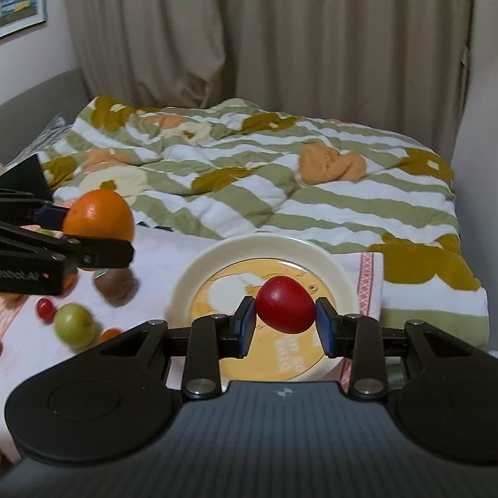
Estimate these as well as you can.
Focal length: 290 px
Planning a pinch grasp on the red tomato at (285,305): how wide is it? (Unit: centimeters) It's about 3.1 cm across.
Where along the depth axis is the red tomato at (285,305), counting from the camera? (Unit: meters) 0.132 m from the camera.
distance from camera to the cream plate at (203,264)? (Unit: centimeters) 32.9 cm or so.
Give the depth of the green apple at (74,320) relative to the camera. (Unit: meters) Its depth is about 0.240 m.
